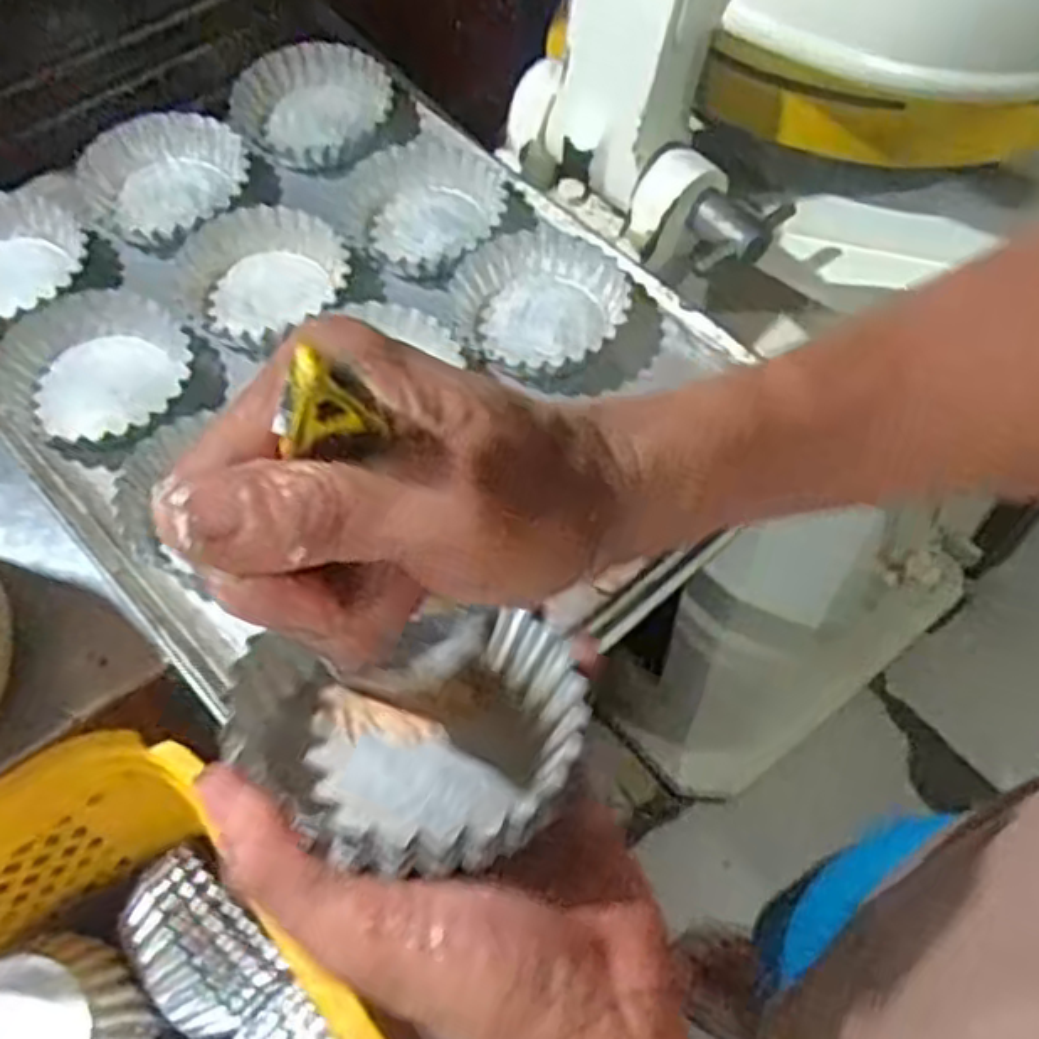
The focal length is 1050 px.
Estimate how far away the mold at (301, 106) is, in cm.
69.2
